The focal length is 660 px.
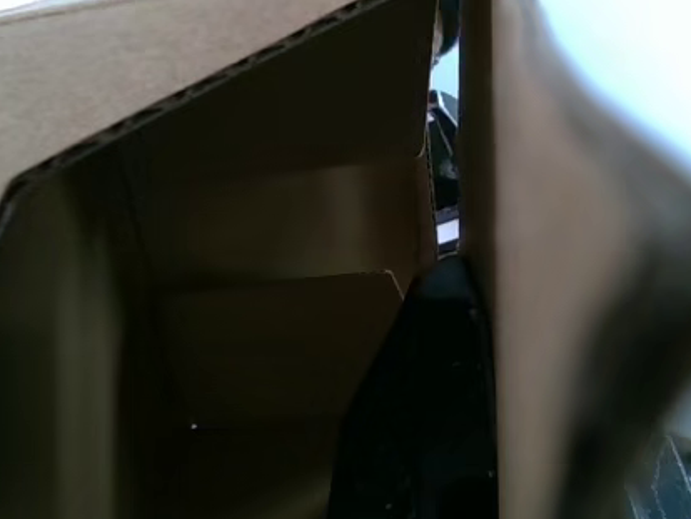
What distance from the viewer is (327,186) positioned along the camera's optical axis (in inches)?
5.34

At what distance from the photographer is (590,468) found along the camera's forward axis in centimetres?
5.7

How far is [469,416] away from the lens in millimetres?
65

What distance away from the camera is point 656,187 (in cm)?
5.1

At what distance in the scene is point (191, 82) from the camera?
52 mm

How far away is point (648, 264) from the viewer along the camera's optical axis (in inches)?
1.98

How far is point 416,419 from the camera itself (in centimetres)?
6.4

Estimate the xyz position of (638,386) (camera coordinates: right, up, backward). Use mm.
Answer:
(24, -11, -53)

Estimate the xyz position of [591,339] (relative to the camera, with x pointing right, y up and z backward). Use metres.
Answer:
(0.021, -0.007, -0.056)

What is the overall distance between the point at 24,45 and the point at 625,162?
0.052 metres

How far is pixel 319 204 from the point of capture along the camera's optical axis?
0.453 feet

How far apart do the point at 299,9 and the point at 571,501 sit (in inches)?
1.92
